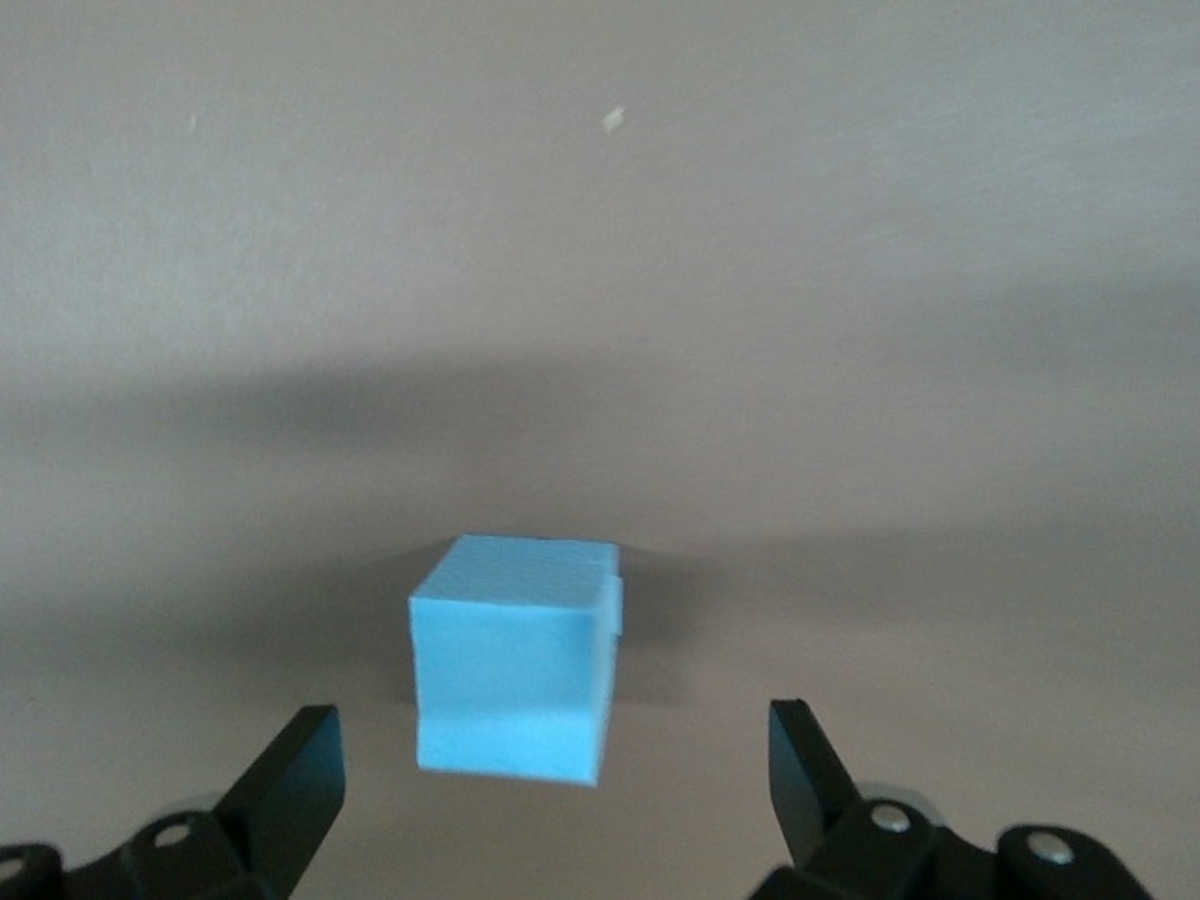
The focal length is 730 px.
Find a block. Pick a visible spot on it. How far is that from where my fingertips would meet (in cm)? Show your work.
Where the fingertips would meet: at (556, 717), depth ≈ 16.4 cm
Block: at (512, 659), depth ≈ 21.5 cm
Forward = object depth - fingertip depth = 21.5 - 16.4 = 5.1 cm
Right of the fingertips ≈ -1.6 cm
Down from the fingertips ≈ 0.1 cm
Distance = sqrt(forward^2 + right^2 + down^2) = sqrt(5.1^2 + (-1.6)^2 + 0.1^2) = 5.3 cm
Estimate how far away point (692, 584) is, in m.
0.27
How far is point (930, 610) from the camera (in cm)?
26.6
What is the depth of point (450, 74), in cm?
24.1
